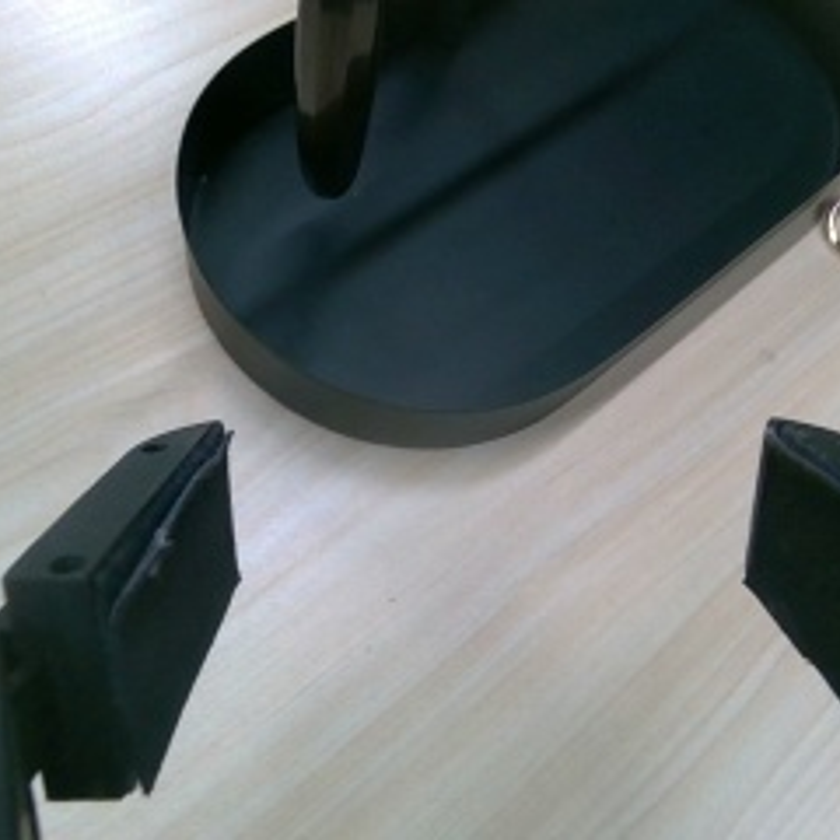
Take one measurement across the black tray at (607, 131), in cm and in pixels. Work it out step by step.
Physical size ≈ 21.9 cm
Edges: (183, 222), (778, 222)
Size in pixels = 778 - 183 = 595 px
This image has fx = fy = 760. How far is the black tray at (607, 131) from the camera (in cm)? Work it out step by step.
Distance from the camera = focal length · physical size / size in pixels = 760 · 21.9 / 595 = 28.0 cm
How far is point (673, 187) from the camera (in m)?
0.289
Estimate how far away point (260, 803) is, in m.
0.187
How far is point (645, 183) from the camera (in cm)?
28.7
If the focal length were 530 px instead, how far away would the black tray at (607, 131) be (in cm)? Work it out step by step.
Distance from the camera = focal length · physical size / size in pixels = 530 · 21.9 / 595 = 19.5 cm
